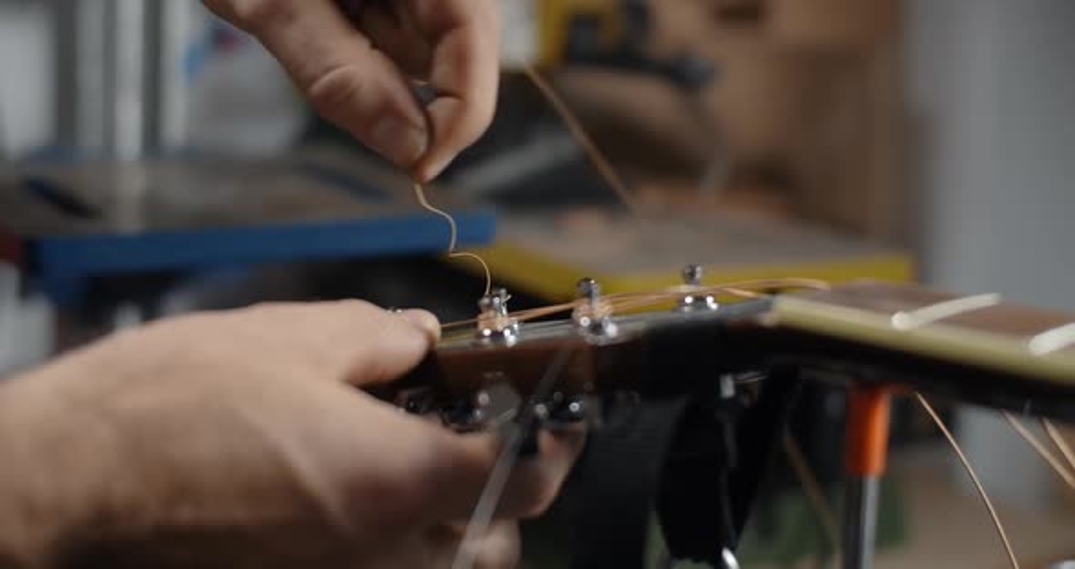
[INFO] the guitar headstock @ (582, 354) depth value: 0.697 metres
